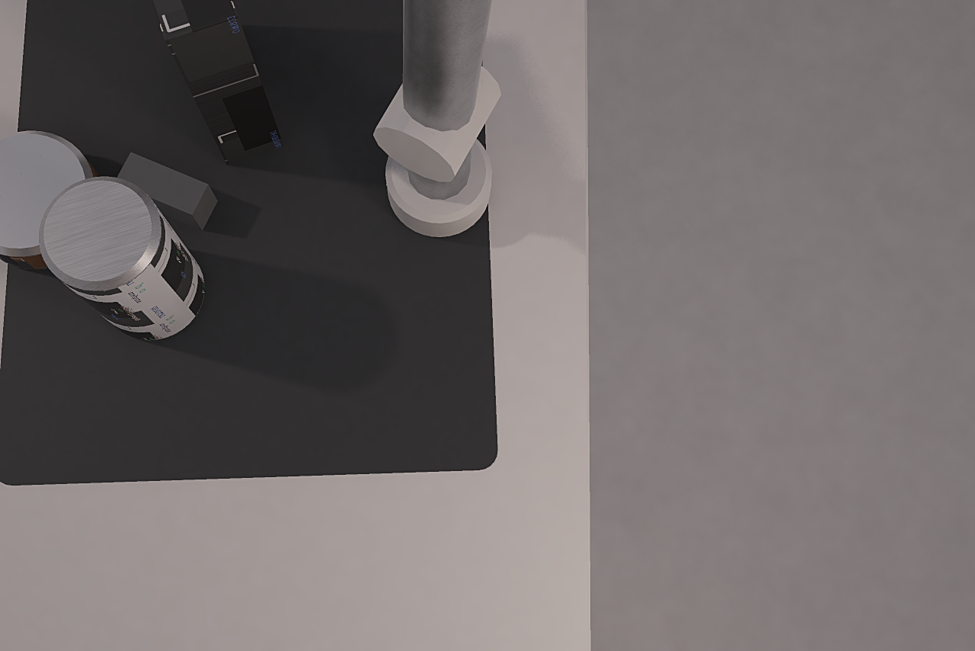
Check whether the distance from the camera to the spot at x=637, y=346 exceeds 100 inches. Yes or no?
=> no
Check whether the distance from the camera to the spot at x=651, y=54 exceeds 81 inches. Yes or no?
=> no
Check whether the distance from the camera to the can at x=122, y=258 exceeds 30 inches. Yes or no?
=> no
Check whether the distance from the camera to the block at x=171, y=190 exceeds 18 inches. Yes or no?
=> yes
Check whether the distance from the camera to the spot at x=171, y=249 exceeds 60 inches. Yes or no?
=> no
Check whether the distance from the camera to the spot at x=110, y=84 exceeds 20 inches. Yes or no?
=> yes
